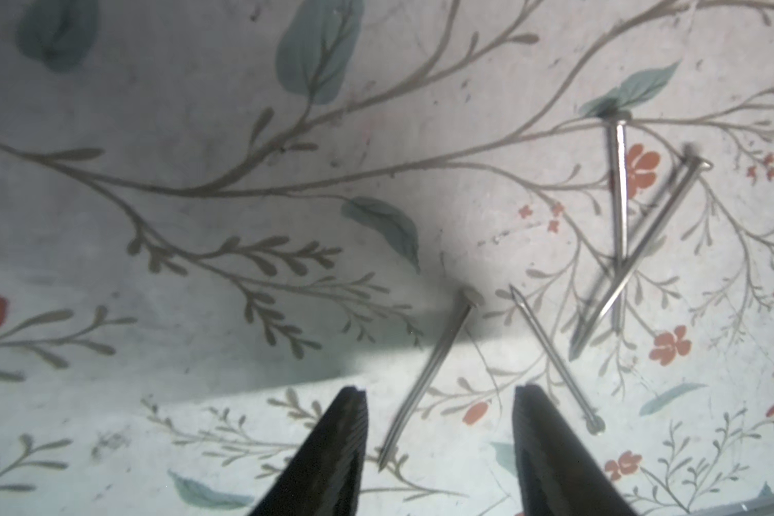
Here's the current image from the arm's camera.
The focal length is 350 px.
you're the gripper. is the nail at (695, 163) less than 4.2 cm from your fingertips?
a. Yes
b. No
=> b.
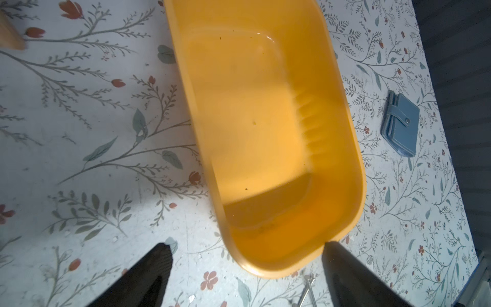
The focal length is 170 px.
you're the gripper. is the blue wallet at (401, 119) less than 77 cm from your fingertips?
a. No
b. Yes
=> b.
